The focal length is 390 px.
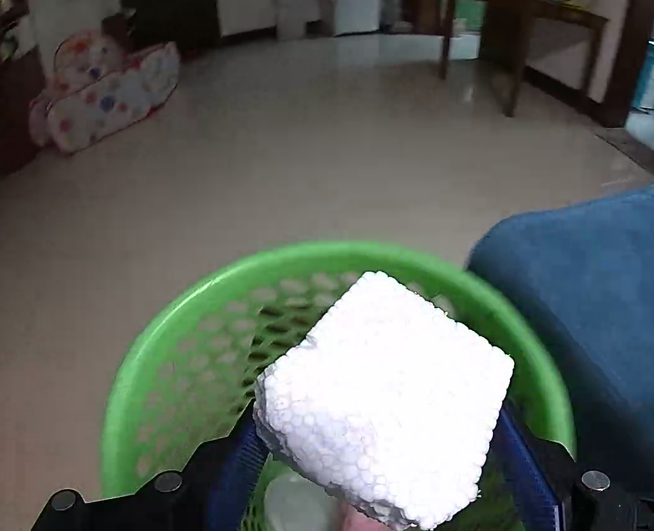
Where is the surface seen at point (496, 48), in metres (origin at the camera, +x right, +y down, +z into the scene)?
(1.372, -1.925, 2.749)

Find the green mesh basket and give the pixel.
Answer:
(158,331)

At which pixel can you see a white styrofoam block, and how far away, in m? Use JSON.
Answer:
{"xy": [384, 401], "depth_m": 0.084}

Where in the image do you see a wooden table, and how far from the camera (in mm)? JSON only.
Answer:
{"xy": [523, 22], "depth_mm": 1656}

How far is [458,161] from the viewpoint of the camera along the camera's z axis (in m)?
1.649

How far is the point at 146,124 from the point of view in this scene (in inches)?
88.70

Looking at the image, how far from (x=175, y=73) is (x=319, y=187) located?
79.54 inches

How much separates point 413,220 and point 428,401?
131.5 cm

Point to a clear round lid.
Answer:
(297, 514)

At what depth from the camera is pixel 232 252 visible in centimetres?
128.6

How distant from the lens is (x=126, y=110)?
2.182 metres

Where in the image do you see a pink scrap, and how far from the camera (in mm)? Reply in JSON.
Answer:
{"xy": [357, 530], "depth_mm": 261}

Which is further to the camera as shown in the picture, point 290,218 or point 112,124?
point 112,124

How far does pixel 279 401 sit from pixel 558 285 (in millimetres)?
196

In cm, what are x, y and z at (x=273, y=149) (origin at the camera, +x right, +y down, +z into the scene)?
(-26.3, -55.6, 179.9)

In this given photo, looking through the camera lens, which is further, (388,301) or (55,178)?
(55,178)

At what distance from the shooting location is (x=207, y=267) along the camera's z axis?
4.081 ft

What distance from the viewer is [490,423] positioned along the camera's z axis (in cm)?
8.4

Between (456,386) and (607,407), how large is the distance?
0.139 metres

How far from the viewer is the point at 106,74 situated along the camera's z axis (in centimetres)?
200.2

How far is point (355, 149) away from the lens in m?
1.748

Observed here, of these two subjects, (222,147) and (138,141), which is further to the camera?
(138,141)

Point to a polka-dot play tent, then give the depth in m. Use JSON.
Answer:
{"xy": [108, 91], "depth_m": 2.028}
